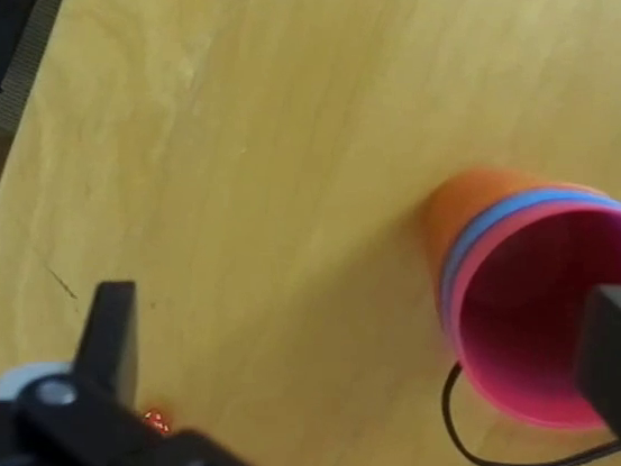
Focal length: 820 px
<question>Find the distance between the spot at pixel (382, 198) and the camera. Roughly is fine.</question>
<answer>roughly 38 centimetres</answer>
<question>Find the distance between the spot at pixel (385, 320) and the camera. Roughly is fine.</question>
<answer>roughly 40 centimetres</answer>
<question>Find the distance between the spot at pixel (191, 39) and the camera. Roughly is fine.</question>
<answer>roughly 36 centimetres</answer>
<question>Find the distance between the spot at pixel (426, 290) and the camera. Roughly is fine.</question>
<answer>roughly 40 centimetres</answer>
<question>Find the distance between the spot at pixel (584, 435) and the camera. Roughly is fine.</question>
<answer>roughly 42 centimetres</answer>
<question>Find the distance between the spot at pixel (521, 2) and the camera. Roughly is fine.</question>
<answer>roughly 36 centimetres</answer>
